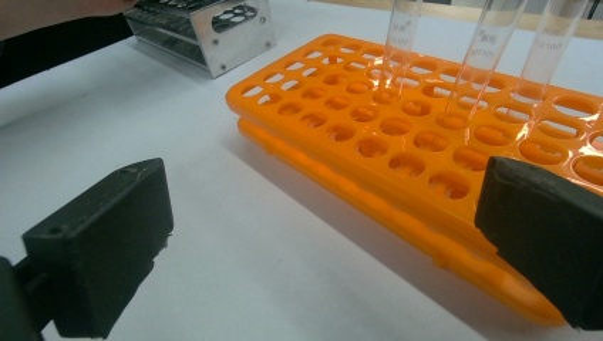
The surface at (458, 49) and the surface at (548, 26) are 20.0 cm apart.
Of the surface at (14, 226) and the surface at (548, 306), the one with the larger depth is the surface at (14, 226).
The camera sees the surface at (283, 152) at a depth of 21.4 cm.
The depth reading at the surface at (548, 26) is 14.3 cm.
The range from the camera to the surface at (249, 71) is 36.6 cm.
